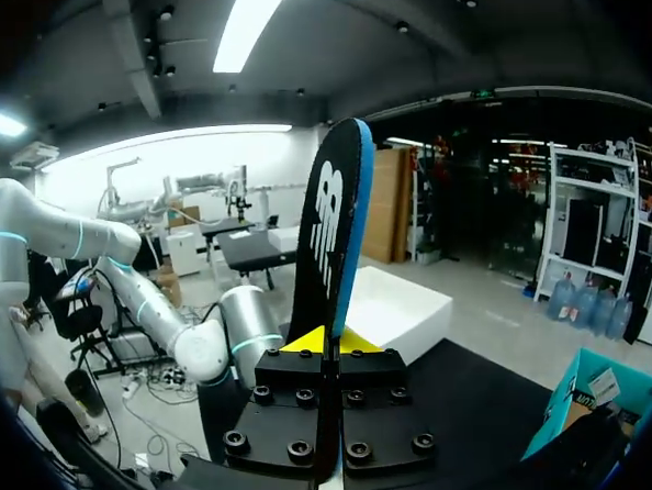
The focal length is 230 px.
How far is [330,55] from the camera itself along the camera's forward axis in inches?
109.81

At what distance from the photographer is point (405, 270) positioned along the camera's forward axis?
315.4 centimetres

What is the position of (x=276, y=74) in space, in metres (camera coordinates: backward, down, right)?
(-3.331, -3.100, -0.936)

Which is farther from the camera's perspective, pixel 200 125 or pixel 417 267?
pixel 200 125

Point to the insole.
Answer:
[332, 229]

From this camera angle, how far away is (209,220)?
3950 millimetres

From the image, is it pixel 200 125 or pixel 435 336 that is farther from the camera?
pixel 200 125

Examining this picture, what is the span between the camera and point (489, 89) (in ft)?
6.836

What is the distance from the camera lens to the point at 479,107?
2509 millimetres

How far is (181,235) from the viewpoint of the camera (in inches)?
124.92

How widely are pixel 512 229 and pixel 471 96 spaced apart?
6.888 ft

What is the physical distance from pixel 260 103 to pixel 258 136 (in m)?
0.762

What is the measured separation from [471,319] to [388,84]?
3.856m

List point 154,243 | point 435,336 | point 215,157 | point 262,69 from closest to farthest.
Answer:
point 435,336
point 262,69
point 154,243
point 215,157

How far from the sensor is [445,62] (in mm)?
2256

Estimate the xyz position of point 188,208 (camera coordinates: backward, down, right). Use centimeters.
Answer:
(-364.9, -66.2, -249.6)

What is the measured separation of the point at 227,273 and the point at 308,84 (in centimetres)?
388.3

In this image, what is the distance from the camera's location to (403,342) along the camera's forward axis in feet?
1.567
